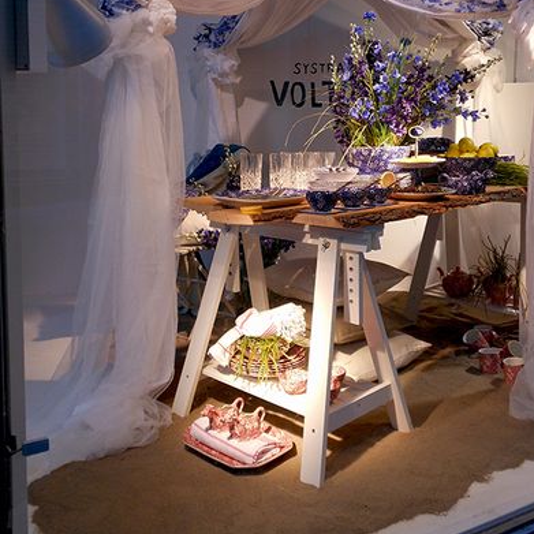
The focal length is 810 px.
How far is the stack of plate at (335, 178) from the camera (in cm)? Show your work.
Endpoints: (309, 180), (354, 179)
True size ≈ 16.8 cm
Apparent size = √((354 − 309)² + (180 − 179)²) = 45 px
Distance from the camera = focal length × true size ÷ apparent size = 810 × 16.8 ÷ 45 = 302.4 cm
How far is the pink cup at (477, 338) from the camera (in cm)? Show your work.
Endpoints: (462, 340), (489, 340)
True size ≈ 13.4 cm
Apparent size = 489 − 462 = 27 px
Distance from the camera = focal length × true size ÷ apparent size = 810 × 13.4 ÷ 27 = 402.0 cm
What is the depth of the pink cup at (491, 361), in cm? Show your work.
Endpoints: (489, 347), (489, 375)
True size ≈ 12.5 cm
Apparent size = 375 − 347 = 28 px
Distance from the camera = focal length × true size ÷ apparent size = 810 × 12.5 ÷ 28 = 361.6 cm
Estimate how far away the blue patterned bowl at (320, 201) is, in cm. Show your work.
Endpoints: (306, 198), (338, 198)
True size ≈ 11.4 cm
Apparent size = 338 − 306 = 32 px
Distance from the camera = focal length × true size ÷ apparent size = 810 × 11.4 ÷ 32 = 288.6 cm
